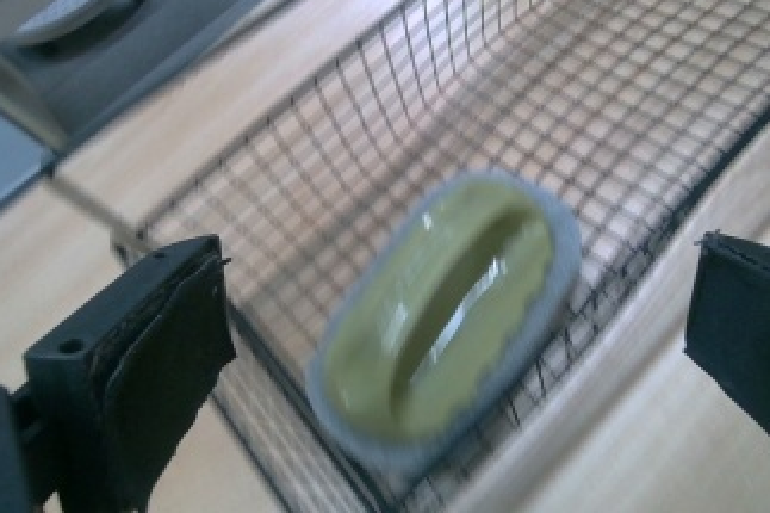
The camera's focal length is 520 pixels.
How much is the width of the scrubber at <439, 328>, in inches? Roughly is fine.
3 inches.
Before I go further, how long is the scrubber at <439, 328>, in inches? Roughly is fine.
5 inches.
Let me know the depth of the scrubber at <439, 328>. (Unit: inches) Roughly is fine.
8 inches.
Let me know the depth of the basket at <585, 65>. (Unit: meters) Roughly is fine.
0.28 meters.
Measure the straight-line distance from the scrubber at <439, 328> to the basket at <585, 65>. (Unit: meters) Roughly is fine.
0.18 meters.
